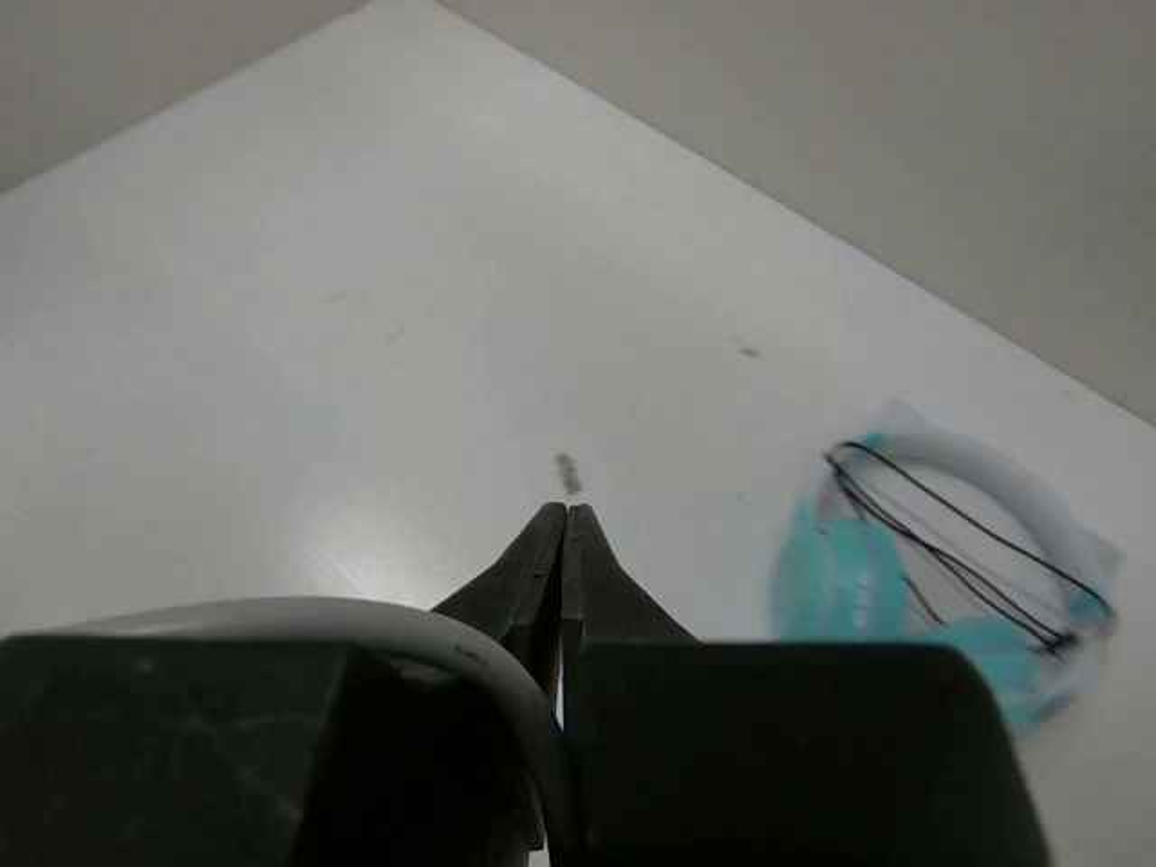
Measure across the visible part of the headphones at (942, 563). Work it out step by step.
True size ≈ 18.4 cm
Endpoints: (797, 507), (1110, 629)
Apparent size = √((1110 − 797)² + (629 − 507)²) = 336 px
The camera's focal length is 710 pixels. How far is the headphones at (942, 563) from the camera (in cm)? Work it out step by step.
Depth = focal length × true size ÷ apparent size = 710 × 18.4 ÷ 336 = 38.9 cm
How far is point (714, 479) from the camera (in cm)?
47.5
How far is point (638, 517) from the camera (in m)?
0.460
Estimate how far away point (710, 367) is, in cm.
51.9
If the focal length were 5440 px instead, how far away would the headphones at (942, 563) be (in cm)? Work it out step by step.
Depth = focal length × true size ÷ apparent size = 5440 × 18.4 ÷ 336 = 297.9 cm
